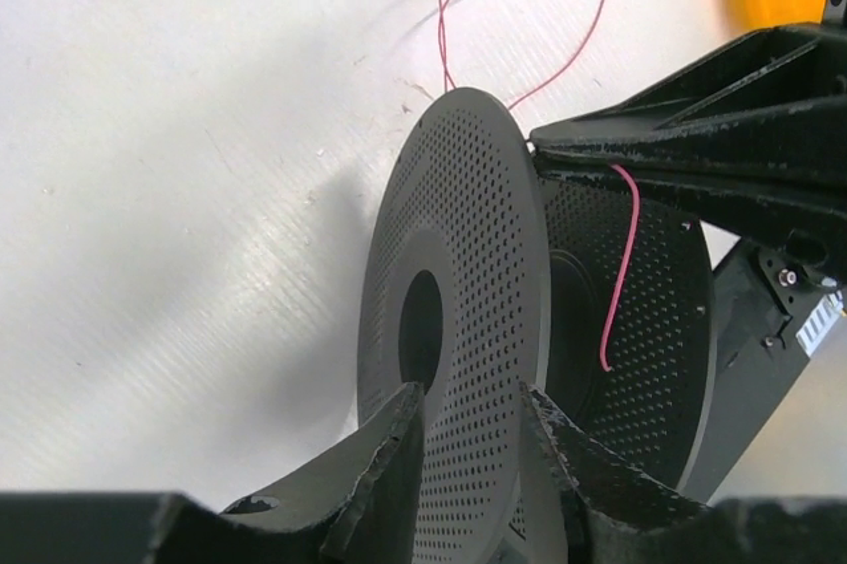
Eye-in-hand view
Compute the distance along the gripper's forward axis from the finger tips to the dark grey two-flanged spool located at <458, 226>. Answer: I'd say 8.3 centimeters.
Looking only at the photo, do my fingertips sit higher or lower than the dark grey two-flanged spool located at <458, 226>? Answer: The fingertips are lower in the photo.
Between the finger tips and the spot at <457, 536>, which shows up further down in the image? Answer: The spot at <457, 536> is further down in the image.
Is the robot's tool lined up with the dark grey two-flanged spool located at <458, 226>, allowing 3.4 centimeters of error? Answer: yes
